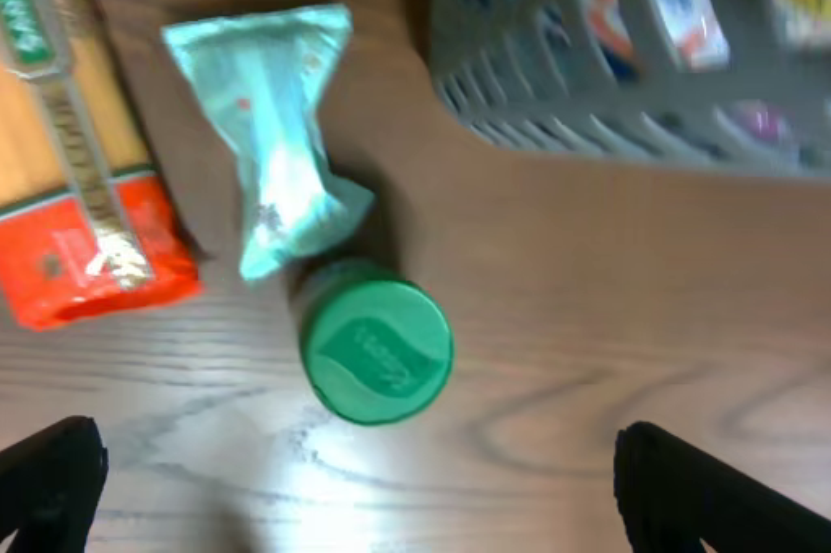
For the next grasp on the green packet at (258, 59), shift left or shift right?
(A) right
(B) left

B

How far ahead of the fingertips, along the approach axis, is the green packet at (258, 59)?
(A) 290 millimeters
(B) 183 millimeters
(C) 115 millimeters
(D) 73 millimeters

B

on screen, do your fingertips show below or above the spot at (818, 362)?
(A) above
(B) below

B

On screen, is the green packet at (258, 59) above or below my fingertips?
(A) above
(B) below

A

